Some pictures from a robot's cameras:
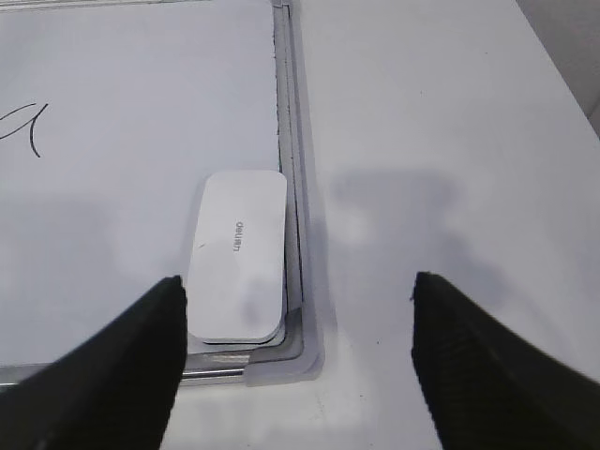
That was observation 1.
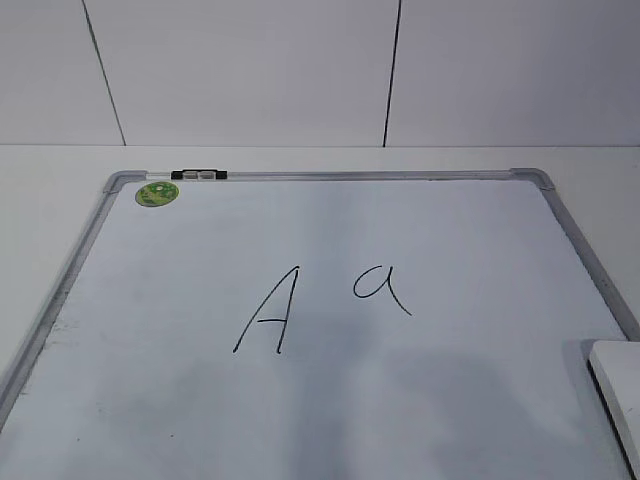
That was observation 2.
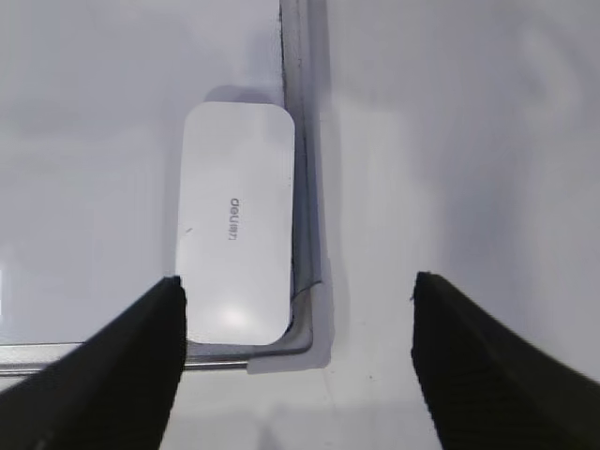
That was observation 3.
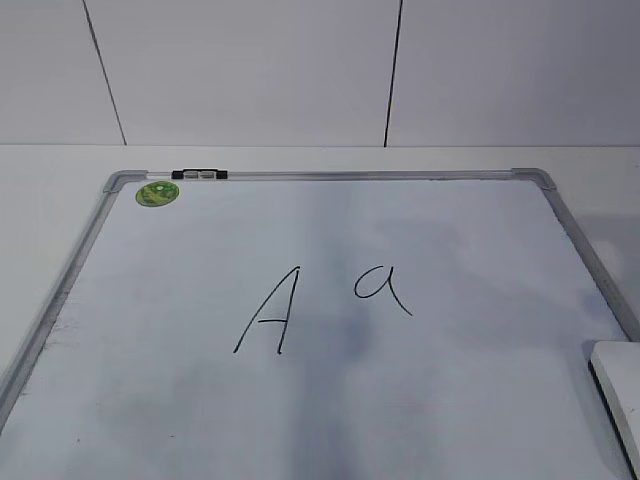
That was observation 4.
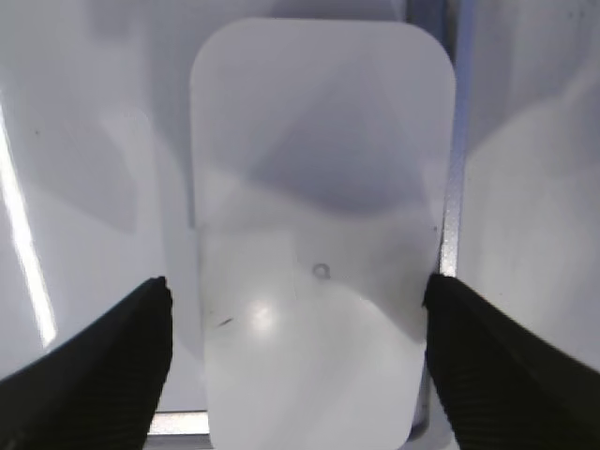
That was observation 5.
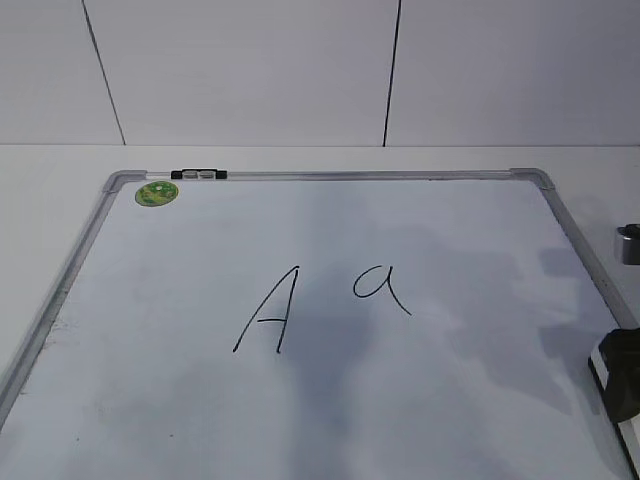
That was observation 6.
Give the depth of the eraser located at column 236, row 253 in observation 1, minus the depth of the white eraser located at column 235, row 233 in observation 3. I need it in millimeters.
60 mm
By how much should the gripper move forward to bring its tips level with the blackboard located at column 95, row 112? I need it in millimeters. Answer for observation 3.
187 mm
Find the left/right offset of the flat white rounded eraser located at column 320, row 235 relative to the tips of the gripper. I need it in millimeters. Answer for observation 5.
6 mm to the right
